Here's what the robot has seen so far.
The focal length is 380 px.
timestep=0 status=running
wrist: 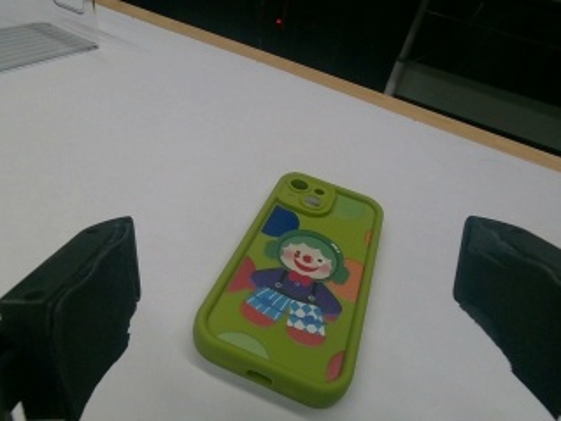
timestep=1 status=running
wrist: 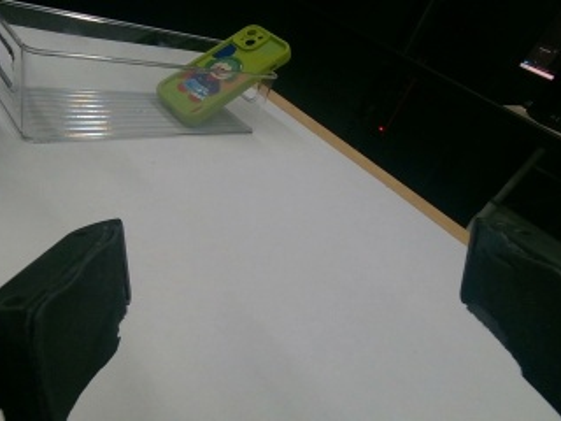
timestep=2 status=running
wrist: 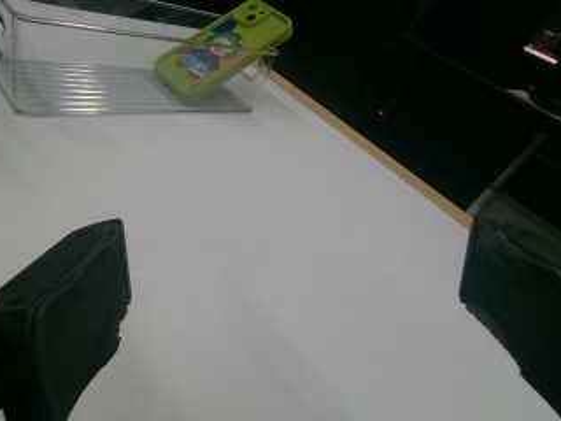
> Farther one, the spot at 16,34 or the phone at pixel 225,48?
It would be the phone at pixel 225,48.
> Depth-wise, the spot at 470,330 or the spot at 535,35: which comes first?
The spot at 470,330 is the nearer one.
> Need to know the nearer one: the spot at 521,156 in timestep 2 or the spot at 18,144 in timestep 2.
That would be the spot at 18,144 in timestep 2.
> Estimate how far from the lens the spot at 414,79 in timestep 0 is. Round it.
About 167 centimetres from the camera.
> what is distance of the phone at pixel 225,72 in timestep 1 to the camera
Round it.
I'd estimate 38 centimetres.
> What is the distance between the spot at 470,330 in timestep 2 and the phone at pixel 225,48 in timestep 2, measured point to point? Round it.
approx 33 centimetres
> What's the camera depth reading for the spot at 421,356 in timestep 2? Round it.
I'd say 25 centimetres.
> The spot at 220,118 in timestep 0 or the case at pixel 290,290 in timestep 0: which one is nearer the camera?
The case at pixel 290,290 in timestep 0 is closest.
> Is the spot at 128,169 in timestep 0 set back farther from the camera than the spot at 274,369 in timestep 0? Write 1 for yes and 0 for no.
1
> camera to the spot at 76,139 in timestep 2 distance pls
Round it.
Roughly 28 centimetres.
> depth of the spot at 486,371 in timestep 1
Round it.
The camera is 29 centimetres from the spot at 486,371 in timestep 1.
